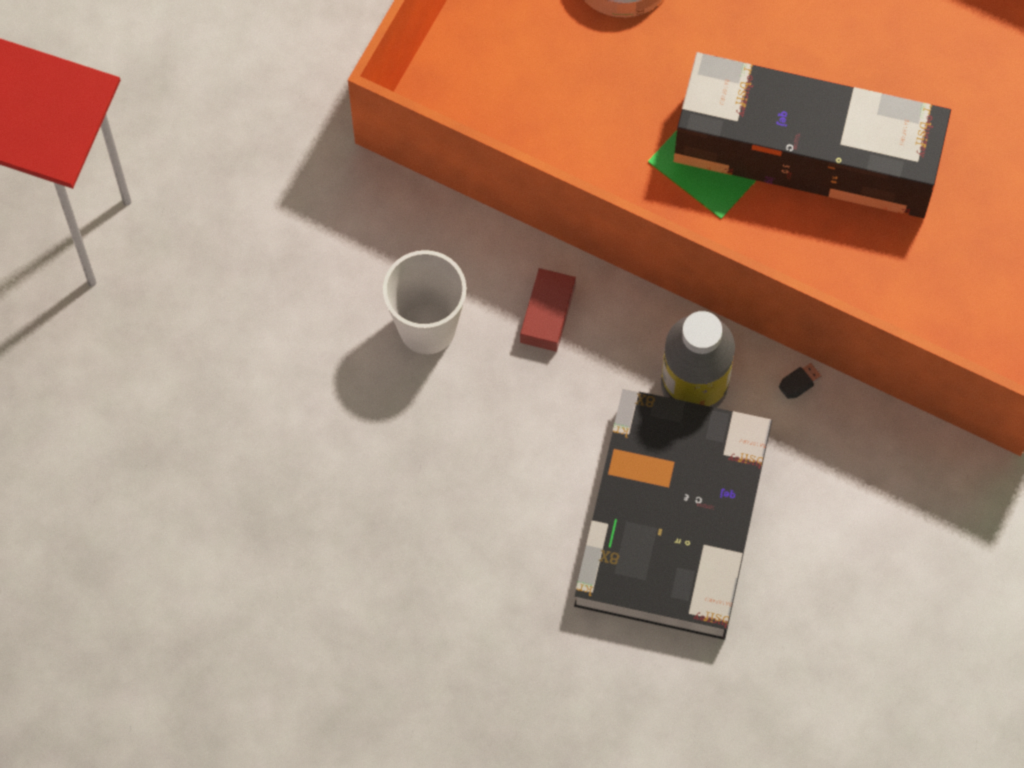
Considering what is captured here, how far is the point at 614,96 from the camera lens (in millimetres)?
2634

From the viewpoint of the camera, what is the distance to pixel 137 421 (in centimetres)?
253.8

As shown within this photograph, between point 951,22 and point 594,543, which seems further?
point 951,22

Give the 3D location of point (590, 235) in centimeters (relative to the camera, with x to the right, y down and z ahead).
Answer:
(6.3, -11.9, 255.2)

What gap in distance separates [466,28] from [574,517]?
1.434ft

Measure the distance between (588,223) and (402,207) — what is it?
6.58 inches

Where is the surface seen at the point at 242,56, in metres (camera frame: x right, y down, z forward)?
(-0.225, -0.273, 2.651)

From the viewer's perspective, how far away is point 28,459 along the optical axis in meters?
2.528

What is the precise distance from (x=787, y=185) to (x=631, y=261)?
0.149m

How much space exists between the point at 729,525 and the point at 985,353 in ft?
0.860

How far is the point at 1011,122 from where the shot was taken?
2624mm

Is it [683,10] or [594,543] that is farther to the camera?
[683,10]

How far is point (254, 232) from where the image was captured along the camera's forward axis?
2.595 meters

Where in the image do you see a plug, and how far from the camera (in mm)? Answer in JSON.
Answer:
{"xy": [799, 381], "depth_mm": 2538}

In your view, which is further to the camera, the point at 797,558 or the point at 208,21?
the point at 208,21

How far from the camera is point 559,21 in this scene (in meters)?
2.658

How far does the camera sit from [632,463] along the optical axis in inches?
98.18

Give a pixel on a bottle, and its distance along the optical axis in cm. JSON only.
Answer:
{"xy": [698, 360], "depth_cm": 245.1}

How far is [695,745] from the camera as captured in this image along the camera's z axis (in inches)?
96.26
